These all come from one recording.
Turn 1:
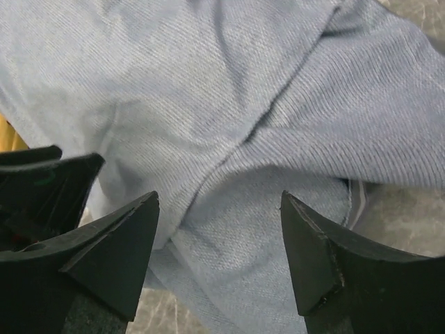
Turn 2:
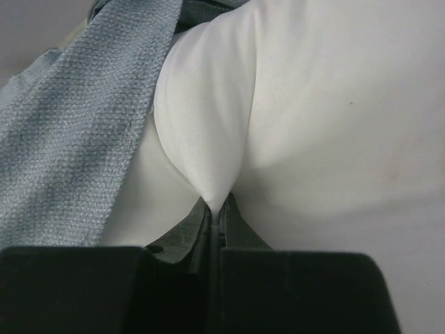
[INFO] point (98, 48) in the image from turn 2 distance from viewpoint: 17.4 cm
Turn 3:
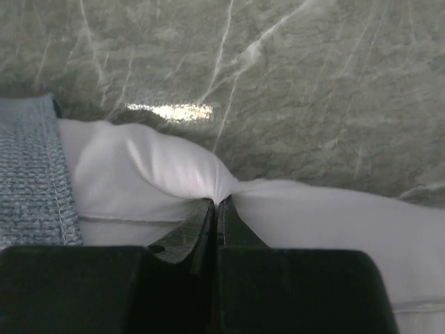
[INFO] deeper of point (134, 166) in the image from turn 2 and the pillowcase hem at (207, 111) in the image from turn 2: point (134, 166) in the image from turn 2
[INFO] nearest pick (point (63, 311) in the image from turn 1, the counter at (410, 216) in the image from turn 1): point (63, 311) in the image from turn 1
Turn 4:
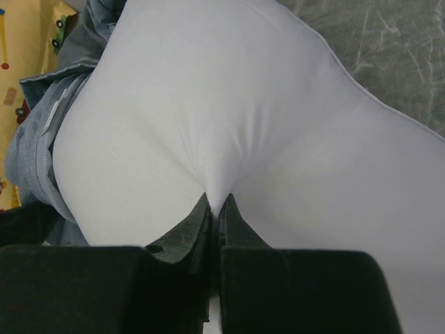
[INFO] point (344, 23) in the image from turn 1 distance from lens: 20.6 cm
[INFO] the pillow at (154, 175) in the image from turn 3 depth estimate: 17.3 cm
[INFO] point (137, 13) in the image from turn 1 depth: 24.7 cm
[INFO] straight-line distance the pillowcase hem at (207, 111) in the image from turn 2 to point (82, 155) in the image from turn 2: 8.3 cm
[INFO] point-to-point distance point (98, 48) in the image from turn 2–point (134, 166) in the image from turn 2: 8.2 cm
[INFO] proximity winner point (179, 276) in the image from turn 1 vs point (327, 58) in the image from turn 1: point (327, 58) in the image from turn 1
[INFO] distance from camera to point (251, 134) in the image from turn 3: 24.2 cm
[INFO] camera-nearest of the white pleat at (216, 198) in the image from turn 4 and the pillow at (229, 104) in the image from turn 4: the white pleat
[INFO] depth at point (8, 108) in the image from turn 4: 52.3 cm
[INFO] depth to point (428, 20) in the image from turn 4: 39.5 cm
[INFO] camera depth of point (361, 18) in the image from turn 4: 42.3 cm
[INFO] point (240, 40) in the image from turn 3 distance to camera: 23.3 cm
